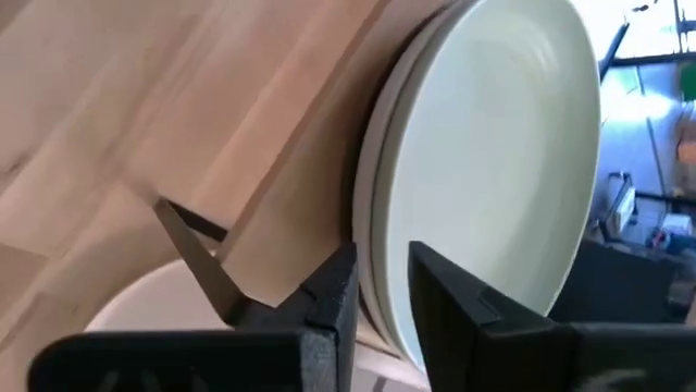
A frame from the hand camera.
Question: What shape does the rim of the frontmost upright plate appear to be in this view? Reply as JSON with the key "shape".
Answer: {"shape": "oval"}

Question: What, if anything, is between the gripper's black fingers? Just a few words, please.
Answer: The edges of the upright plates

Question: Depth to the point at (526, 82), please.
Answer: Approximately 20 cm

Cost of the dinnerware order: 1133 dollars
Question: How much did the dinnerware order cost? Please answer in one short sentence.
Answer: The dinnerware order cost 1133 dollars.

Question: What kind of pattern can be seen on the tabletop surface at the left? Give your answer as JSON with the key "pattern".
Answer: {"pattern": "wood grain"}

